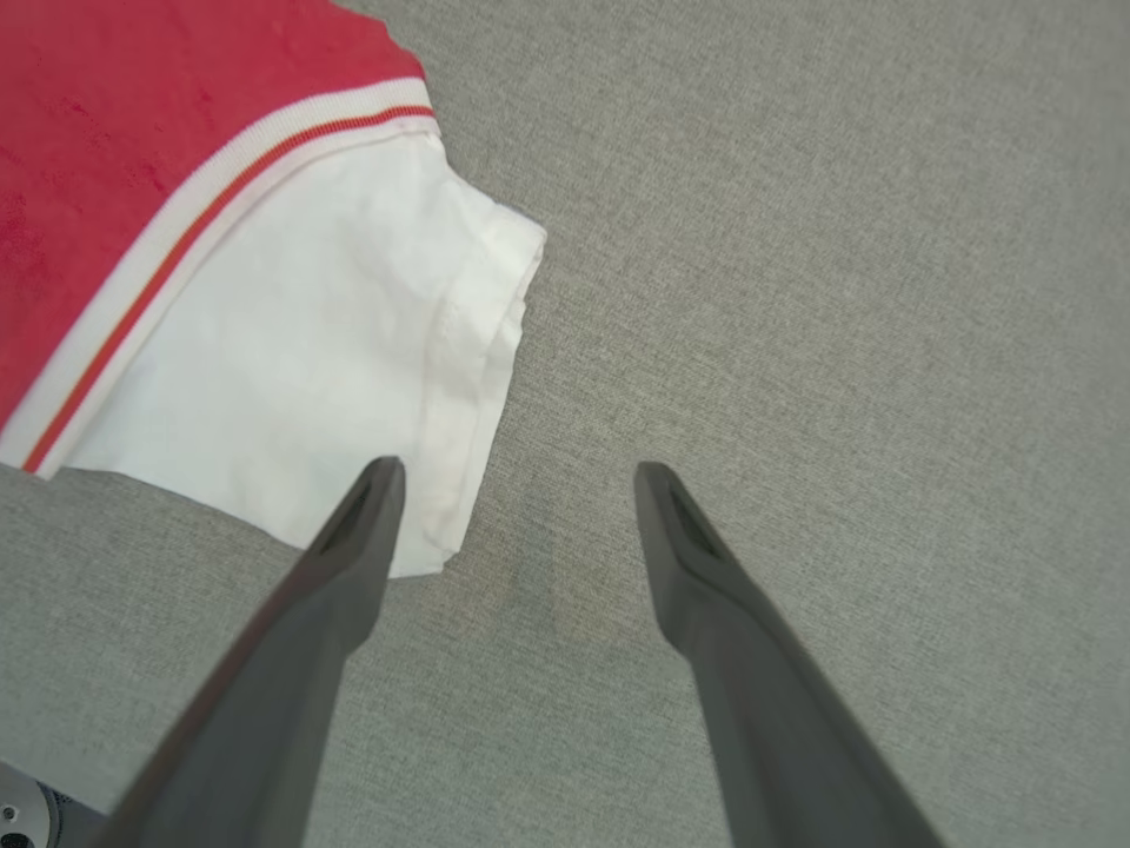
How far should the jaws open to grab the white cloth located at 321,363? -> About 3.7 inches, judging by the image.
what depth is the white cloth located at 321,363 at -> 6.5 inches, roughly.
